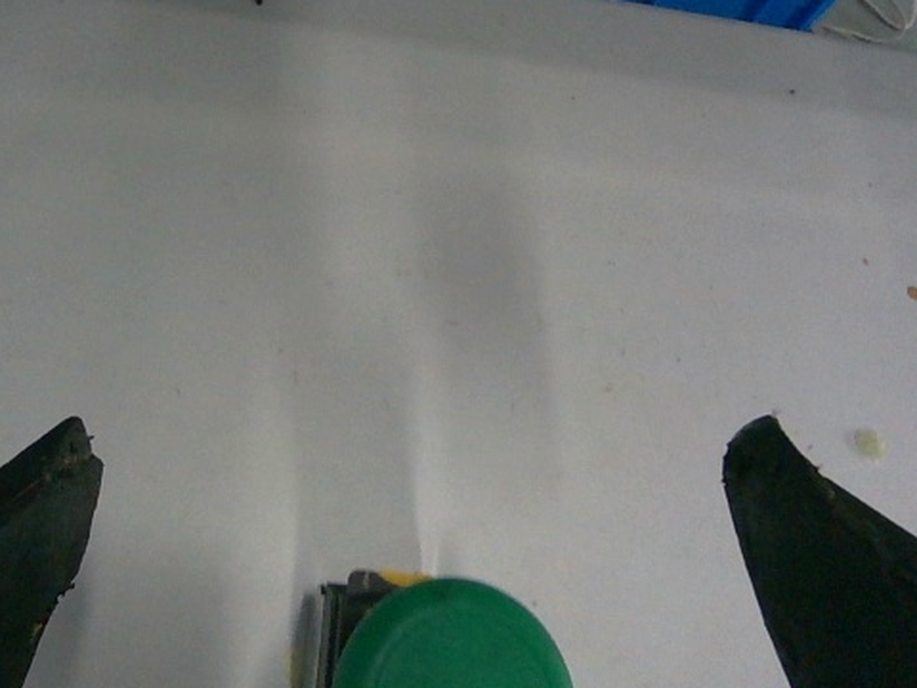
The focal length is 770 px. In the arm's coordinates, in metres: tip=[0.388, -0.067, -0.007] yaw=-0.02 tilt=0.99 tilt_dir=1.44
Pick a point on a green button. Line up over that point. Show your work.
Green button: pixel (447, 648)
Going straight down, the gripper lands at: (315, 538)
Gap right in the image: about 0.009 m
Gap up in the image: about -0.024 m
Image right, in the arm's axes = (cos(yaw), sin(yaw)) = (cos(-0.02), sin(-0.02)) = (1.000, -0.020)
Image up, in the arm's axes = (-sin(yaw), cos(yaw)) = (0.020, 1.000)
Move = gap right * image right + gap up * image up = 0.009 * (1.000, -0.020) + (-0.024) * (0.020, 1.000) = (0.009, -0.024) m
Target = tip + move = (0.388, -0.067) + (0.009, -0.024) = (0.397, -0.091) m
Length of the move = sqrt(0.009^2 + (-0.024)^2) = 0.026 m
Lined up before the move (within 0.02 m)? 0.026 >= 0.02, so no
